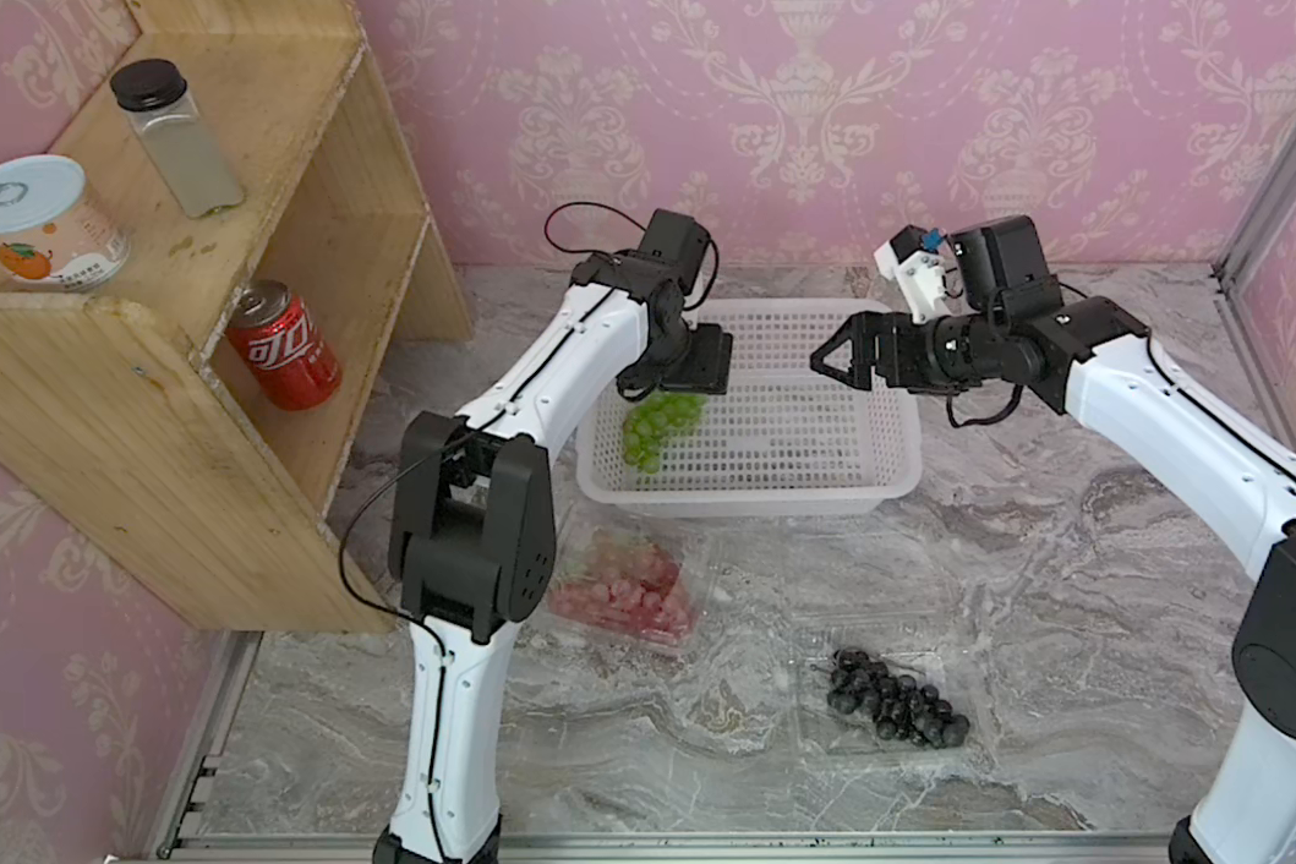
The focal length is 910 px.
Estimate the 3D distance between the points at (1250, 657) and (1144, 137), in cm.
75.2
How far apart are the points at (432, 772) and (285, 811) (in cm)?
30.0
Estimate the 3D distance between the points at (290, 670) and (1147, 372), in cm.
82.9
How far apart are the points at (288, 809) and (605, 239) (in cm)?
73.4
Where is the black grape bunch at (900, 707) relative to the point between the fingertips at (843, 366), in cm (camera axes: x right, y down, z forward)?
4.9, 31.3, -3.0
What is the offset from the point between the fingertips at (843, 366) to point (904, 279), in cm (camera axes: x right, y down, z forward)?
4.8, -7.7, -6.0
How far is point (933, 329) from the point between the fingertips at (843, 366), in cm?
12.1
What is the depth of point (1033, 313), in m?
0.692
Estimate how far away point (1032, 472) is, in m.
1.030
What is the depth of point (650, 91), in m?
1.048
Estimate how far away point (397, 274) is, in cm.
93.6
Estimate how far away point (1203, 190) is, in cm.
116.9
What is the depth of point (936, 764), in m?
0.833
